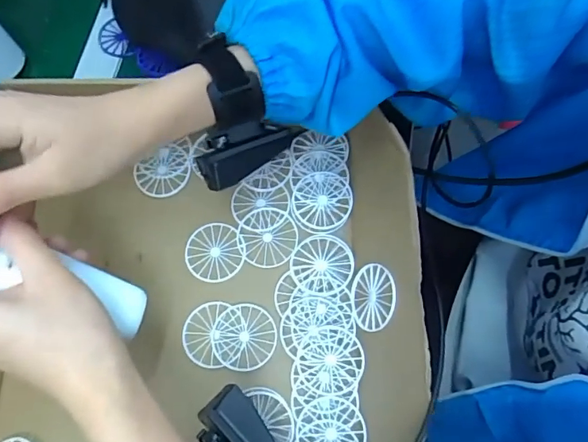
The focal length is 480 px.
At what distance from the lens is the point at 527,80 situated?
0.983 ft

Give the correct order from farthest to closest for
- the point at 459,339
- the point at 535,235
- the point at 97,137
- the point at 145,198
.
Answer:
the point at 459,339 → the point at 145,198 → the point at 535,235 → the point at 97,137

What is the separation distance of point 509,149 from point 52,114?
1.139 ft

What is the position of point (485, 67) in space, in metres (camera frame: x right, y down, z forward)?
(0.136, -0.109, 0.338)

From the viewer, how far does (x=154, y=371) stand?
0.383m

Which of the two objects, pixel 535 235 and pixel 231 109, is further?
pixel 535 235

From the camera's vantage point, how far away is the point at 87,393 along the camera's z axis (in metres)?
0.250

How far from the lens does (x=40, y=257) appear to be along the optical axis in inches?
10.30

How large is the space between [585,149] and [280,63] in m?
0.207

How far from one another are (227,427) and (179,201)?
0.697 ft

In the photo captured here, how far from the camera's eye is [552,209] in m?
0.352

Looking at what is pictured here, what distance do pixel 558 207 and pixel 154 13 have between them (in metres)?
0.387

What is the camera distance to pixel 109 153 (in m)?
0.282

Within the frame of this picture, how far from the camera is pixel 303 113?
0.336 m

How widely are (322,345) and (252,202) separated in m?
0.135

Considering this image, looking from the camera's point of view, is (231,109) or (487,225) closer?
(231,109)

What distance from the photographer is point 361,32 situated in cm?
30.0

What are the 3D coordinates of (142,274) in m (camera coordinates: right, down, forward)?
(-0.129, 0.046, 0.405)

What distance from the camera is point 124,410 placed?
0.823 ft

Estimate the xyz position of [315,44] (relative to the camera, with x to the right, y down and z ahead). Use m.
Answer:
(0.014, -0.110, 0.297)

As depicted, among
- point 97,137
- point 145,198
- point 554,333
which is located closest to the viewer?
point 97,137

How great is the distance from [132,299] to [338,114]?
189 millimetres
